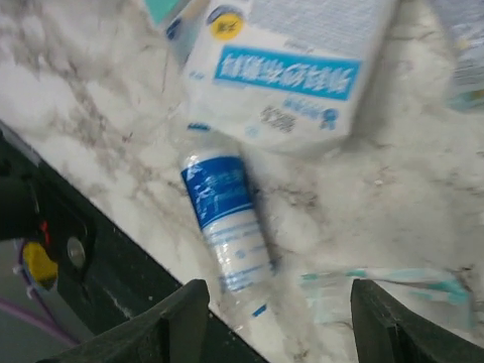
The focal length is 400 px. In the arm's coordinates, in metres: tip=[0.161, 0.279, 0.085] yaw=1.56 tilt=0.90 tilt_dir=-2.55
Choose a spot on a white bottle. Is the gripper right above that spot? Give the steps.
White bottle: pixel (213, 174)
Spot straight below the gripper: (362, 252)
Error right in the image ~ -0.076 m
Error up in the image ~ 0.039 m
Image right, in the arm's axes = (cos(yaw), sin(yaw)) = (cos(1.56), sin(1.56)) = (0.011, 1.000)
Image up, in the arm's axes = (-sin(yaw), cos(yaw)) = (-1.000, 0.011)
Move = error right * image right + error up * image up = -0.076 * (0.011, 1.000) + 0.039 * (-1.000, 0.011) = (-0.040, -0.076) m
Goal = tip + move = (0.161, 0.279) + (-0.040, -0.076) = (0.121, 0.203) m
Length of the move = sqrt((-0.040)**2 + (-0.076)**2) = 0.086 m
Lined up (within 0.02 m)? 0.086 >= 0.02, so no
